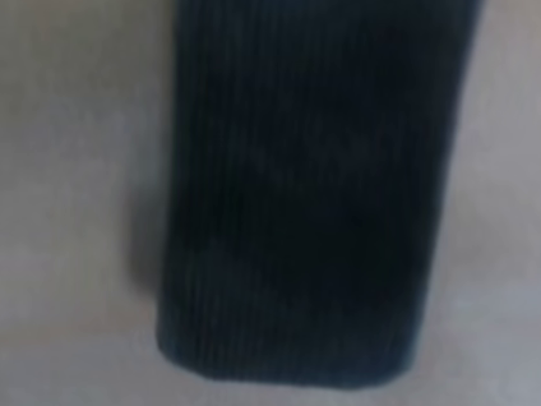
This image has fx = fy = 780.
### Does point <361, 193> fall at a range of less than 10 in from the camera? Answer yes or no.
Yes.

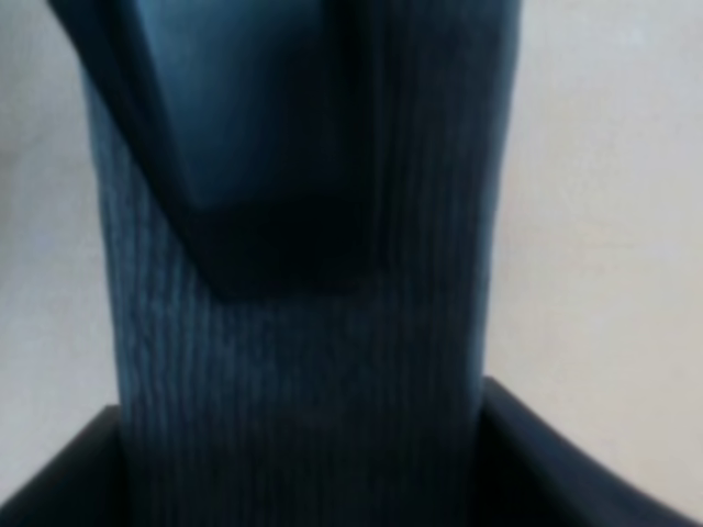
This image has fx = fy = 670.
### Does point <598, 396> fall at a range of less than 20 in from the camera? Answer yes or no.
Yes.

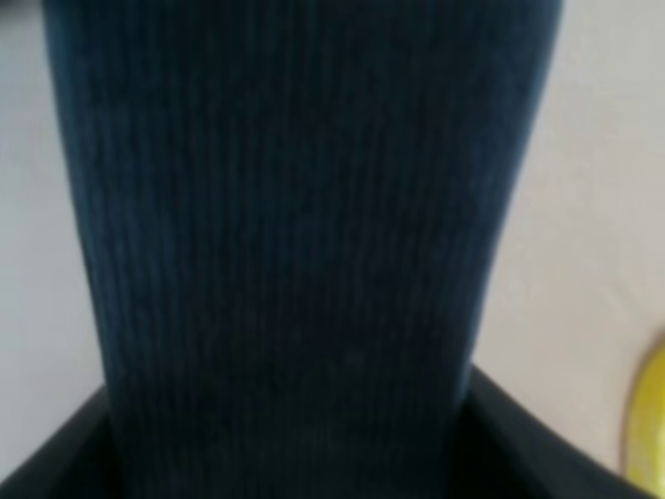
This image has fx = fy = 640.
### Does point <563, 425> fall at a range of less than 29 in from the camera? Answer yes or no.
Yes.

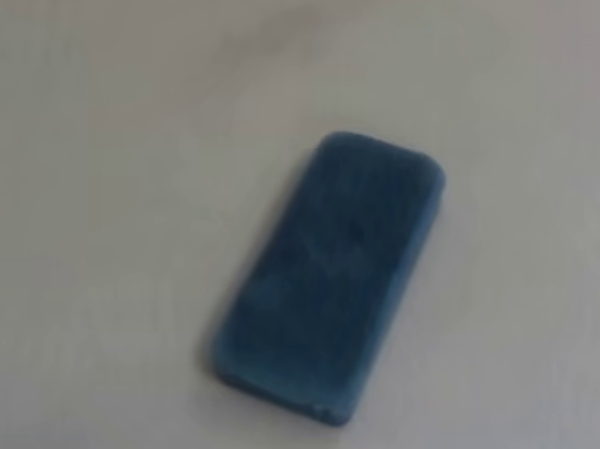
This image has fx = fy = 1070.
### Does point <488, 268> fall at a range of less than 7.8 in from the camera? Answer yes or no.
No.

